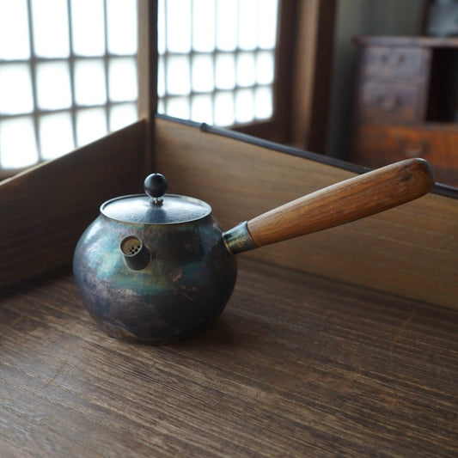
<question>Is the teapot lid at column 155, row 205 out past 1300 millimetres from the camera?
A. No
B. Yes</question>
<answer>A.</answer>
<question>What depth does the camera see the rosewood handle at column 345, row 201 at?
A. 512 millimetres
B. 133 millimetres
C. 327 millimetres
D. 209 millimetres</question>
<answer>A.</answer>
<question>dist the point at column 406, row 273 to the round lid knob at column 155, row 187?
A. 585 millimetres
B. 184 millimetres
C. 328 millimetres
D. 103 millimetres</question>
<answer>B.</answer>
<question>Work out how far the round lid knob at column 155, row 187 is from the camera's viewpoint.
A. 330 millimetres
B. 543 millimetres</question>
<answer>B.</answer>
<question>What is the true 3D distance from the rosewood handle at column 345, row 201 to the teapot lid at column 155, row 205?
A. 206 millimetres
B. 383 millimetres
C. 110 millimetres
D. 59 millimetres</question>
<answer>C.</answer>
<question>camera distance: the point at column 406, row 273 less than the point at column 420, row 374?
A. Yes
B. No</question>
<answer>B.</answer>
